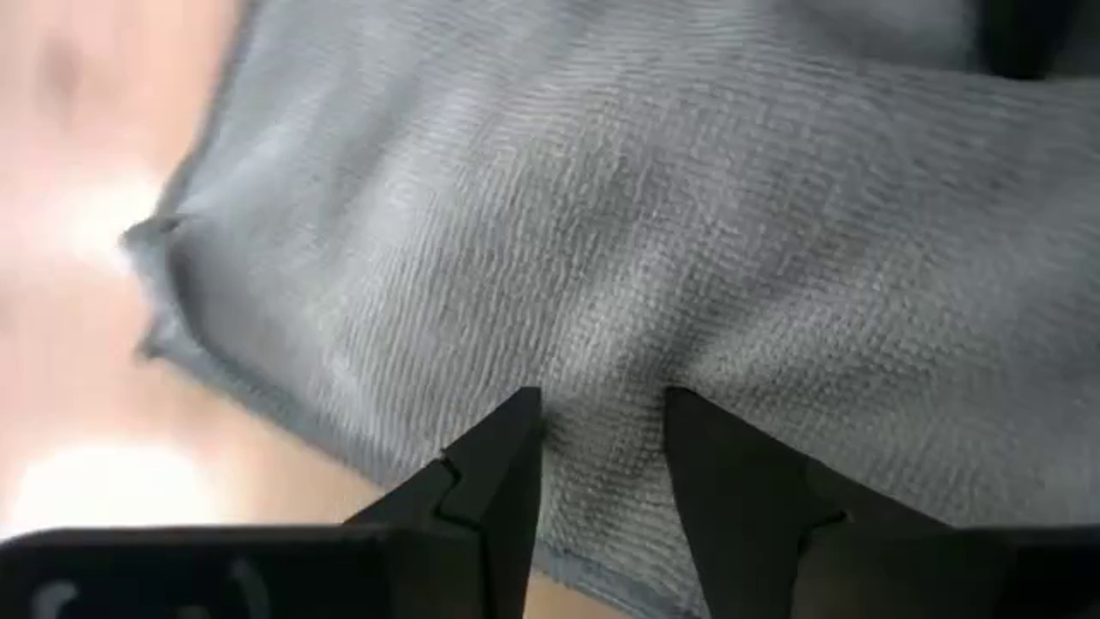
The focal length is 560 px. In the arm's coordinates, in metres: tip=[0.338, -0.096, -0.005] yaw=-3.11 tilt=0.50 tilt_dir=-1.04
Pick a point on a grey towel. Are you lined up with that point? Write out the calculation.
Grey towel: at (605, 372)
Going straight down, the gripper lands at: (606, 412)
Offset right in the picture ≈ 0.001 m
Offset up in the picture ≈ 0.008 m
Picture right, in the arm's axes = (cos(yaw), sin(yaw)) = (cos(-3.11), sin(-3.11)) = (-1.000, -0.032)
Picture up, in the arm's axes = (-sin(yaw), cos(yaw)) = (0.032, -1.000)
Move = offset right * picture right + offset up * picture up = 0.001 * (-1.000, -0.032) + 0.008 * (0.032, -1.000) = (-0.001, -0.008) m
Goal = tip + move = (0.338, -0.096) + (-0.001, -0.008) = (0.337, -0.104) m
Length of the move = sqrt((-0.001)^2 + (-0.008)^2) = 0.008 m
Lined up (within 0.02 m)? 0.008 < 0.02, so yes
